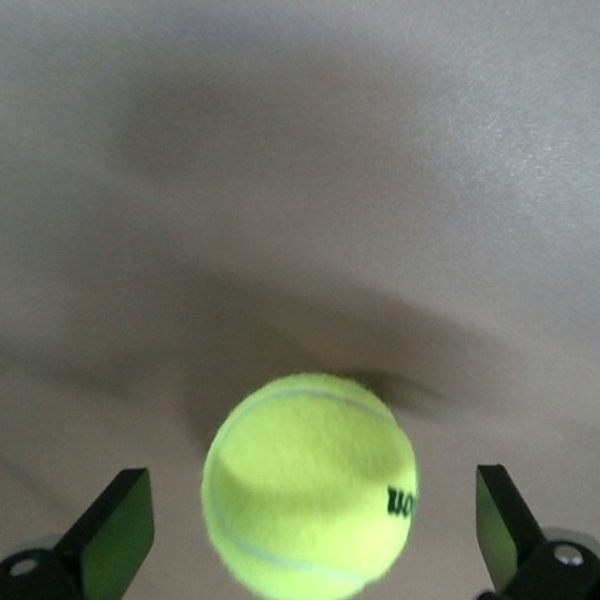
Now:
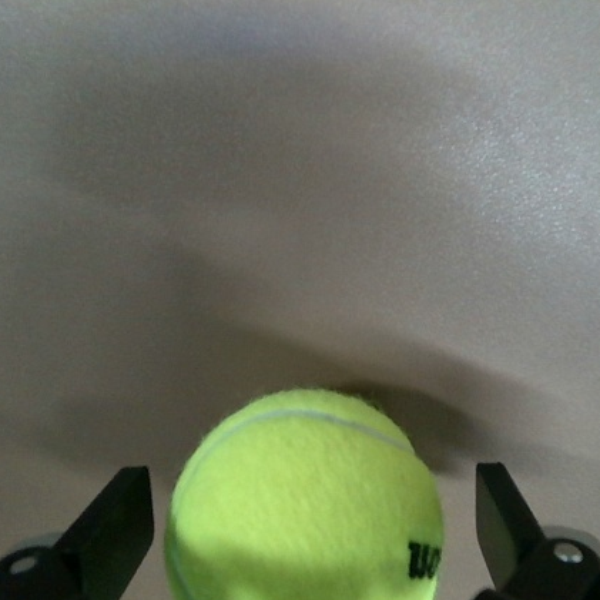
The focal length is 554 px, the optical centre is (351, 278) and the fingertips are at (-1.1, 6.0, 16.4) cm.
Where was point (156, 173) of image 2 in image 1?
[177, 149]
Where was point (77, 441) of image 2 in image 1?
[121, 380]
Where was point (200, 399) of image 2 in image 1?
[224, 346]
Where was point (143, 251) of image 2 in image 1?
[171, 218]
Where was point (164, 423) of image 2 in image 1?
[194, 366]
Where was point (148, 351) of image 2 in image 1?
[180, 305]
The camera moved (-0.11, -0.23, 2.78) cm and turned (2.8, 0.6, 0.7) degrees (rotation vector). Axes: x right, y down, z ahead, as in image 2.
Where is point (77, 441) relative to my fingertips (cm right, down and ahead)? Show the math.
In image 1: (121, 380)
Lens distortion: small
With the camera's turn undone = (121, 380) rotated by (-2.8, -0.6, -0.7) degrees = (113, 412)
Disparity in x = 113 - 77 = 36 px
Pixels from centre = 113 - 351 = -238 px
Depth = (focal length · move right - pixels from centre · move ahead) / disparity = (554 · (-0.11) - (-238) · 2.78) / 36 = (-60.94 - (-661.64)) / 36 = 600.7 / 36 = 16.7 cm
Right of the camera = (x - centre x) · depth / focal length = (77 - 351) · 16.7 / 554 = -8.3 cm
Down from the camera = (y - centre y) · depth / focal length = (441 - 278) · 16.7 / 554 = 4.9 cm
From the fingertips = (right, down, depth) - fingertips = (-8.3, 4.9, 16.7) - (-1.1, 6.0, 16.4) = (-7.2, -1.1, 0.3) cm
Between the fingers? no
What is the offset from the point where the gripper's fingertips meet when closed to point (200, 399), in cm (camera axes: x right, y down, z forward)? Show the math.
In image 1: (224, 346)
Lens distortion: small
With the camera's turn undone = (224, 346) rotated by (-2.8, -0.6, -0.7) degrees = (218, 375)
Disparity in y = 375 - 399 = -24 px
Pixels from centre = 375 - 278 = 97 px
Depth = (focal length · move down - pixels from centre · move ahead) / disparity = (554 · (-0.23) - 97 · 2.78) / (-24) = (-127.42 - 269.66) / (-24) = -397.08 / (-24) = 16.5 cm
Right of the camera = (x - centre x) · depth / focal length = (200 - 351) · 16.5 / 554 = -4.5 cm
Down from the camera = (y - centre y) · depth / focal length = (399 - 278) · 16.5 / 554 = 3.6 cm
From the fingertips = (right, down, depth) - fingertips = (-4.5, 3.6, 16.5) - (-1.1, 6.0, 16.4) = (-3.4, -2.4, 0.1) cm
Between the fingers? no
